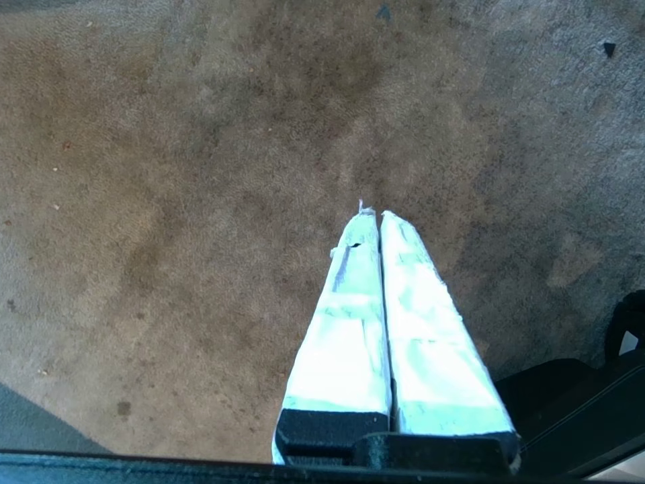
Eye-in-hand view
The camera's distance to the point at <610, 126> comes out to 0.450 m.
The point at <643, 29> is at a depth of 0.426 m.
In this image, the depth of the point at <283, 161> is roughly 0.478 m.
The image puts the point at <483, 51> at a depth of 0.440 m.
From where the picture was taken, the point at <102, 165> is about 0.490 m away.
